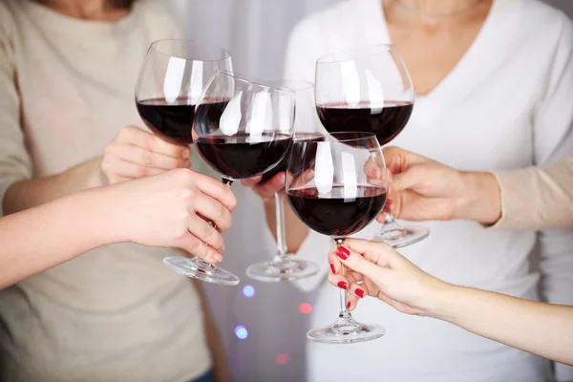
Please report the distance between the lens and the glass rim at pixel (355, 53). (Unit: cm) 106.6
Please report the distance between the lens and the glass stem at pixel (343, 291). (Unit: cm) 94.7
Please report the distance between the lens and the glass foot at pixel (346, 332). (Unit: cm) 95.0
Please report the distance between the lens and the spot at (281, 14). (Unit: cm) 138.2
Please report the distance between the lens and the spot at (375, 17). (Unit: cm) 126.5
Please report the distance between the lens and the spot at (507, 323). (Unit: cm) 93.1
